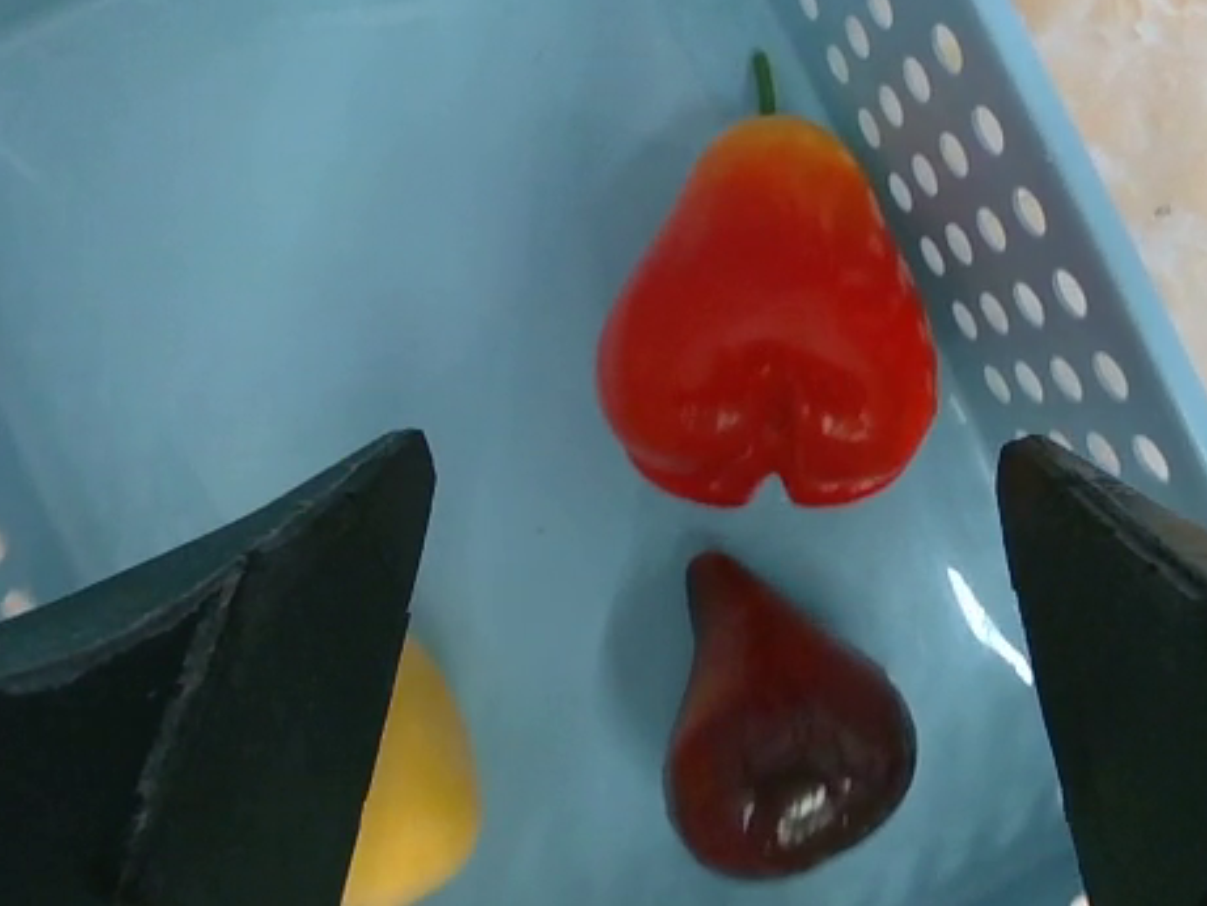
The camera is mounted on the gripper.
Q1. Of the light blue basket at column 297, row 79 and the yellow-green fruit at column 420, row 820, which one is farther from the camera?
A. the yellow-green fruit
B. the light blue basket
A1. B. the light blue basket

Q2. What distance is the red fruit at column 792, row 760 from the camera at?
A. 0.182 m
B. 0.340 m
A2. A. 0.182 m

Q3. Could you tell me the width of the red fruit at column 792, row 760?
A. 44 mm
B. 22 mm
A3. A. 44 mm

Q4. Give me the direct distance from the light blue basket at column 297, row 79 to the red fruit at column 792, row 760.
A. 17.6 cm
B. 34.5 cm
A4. A. 17.6 cm

